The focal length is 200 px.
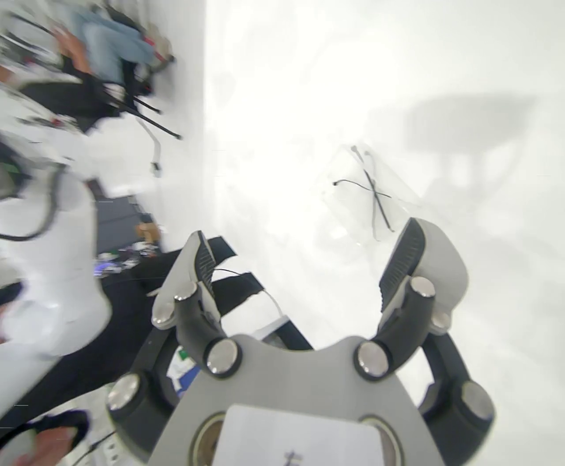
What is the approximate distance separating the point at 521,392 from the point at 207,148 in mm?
553

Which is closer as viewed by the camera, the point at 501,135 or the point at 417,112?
the point at 501,135

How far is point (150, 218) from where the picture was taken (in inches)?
148.62

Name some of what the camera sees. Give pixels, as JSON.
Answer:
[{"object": "clear plastic film", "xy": [348, 221]}]

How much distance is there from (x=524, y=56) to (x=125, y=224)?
501.0 centimetres

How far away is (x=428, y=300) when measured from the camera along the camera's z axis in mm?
67

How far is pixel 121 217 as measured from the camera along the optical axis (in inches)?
149.37

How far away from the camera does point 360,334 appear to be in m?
0.281

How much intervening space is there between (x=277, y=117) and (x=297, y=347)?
751 millimetres

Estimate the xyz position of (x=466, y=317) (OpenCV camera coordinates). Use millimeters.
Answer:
(157, 93, 184)

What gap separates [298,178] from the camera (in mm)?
270

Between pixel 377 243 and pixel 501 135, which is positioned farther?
pixel 377 243

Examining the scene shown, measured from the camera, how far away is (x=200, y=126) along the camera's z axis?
1710 mm

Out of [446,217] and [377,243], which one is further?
[377,243]

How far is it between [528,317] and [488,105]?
166 millimetres

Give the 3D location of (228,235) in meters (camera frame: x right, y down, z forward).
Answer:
(-0.168, 0.041, 0.467)

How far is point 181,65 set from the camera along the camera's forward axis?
1.623 m

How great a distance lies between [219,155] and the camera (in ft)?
1.288
